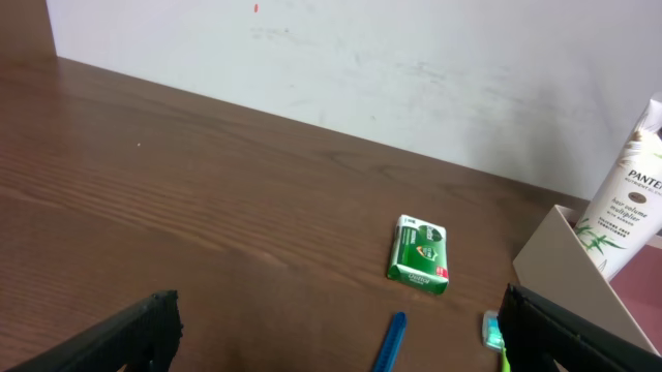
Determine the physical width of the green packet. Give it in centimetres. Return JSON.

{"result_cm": 5.6}

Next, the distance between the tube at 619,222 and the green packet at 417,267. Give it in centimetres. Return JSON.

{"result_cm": 18.2}

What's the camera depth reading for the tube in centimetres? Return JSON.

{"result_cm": 29.6}

